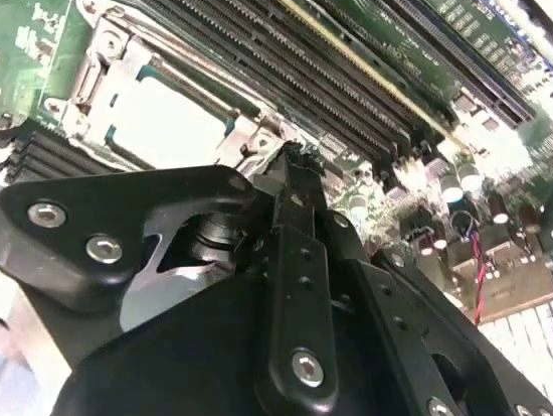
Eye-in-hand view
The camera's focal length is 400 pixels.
Which has the larger depth value, the spot at (530,24) or the spot at (424,33)?
A) the spot at (424,33)
B) the spot at (530,24)
A

Identify whichever of the spot at (436,183) and the spot at (226,12) lies farther from the camera.
A) the spot at (436,183)
B) the spot at (226,12)
A

From this vantage point, how far off is the spot at (445,26)?
A) 3 centimetres
B) 27 centimetres
C) 6 centimetres
D) 13 centimetres
D

How far apart are the spot at (324,137) and the spot at (445,26) in real space, point to point?
A) 3 centimetres
B) 6 centimetres
B

What distance is the spot at (512,233) from the camera at?
A) 30 centimetres
B) 18 centimetres
B

